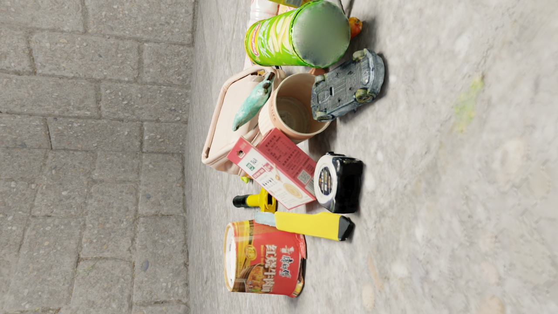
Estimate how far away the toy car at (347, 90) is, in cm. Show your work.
Edge pixels: (311, 109), (383, 63)
Physical size: about 9.8 cm
Apparent size = sqrt((383 - 311)^2 + (109 - 63)^2) = 85 px
Focal length: about 400 px
Distance = focal length * physical size / apparent size = 400 * 9.8 / 85 = 46.1 cm
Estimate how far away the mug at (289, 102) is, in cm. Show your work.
Edge pixels: (295, 73), (295, 143)
Physical size: about 9.9 cm
Apparent size = 143 - 73 = 70 px
Distance = focal length * physical size / apparent size = 400 * 9.9 / 70 = 56.6 cm
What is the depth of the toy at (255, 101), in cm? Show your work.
Edge pixels: (274, 74), (232, 130)
Physical size: about 11.0 cm
Apparent size = sqrt((274 - 232)^2 + (130 - 74)^2) = 70 px
Distance = focal length * physical size / apparent size = 400 * 11.0 / 70 = 62.9 cm
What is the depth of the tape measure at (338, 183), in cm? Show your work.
Edge pixels: (338, 153), (338, 213)
Physical size: about 7.1 cm
Apparent size = 213 - 153 = 60 px
Distance = focal length * physical size / apparent size = 400 * 7.1 / 60 = 47.3 cm
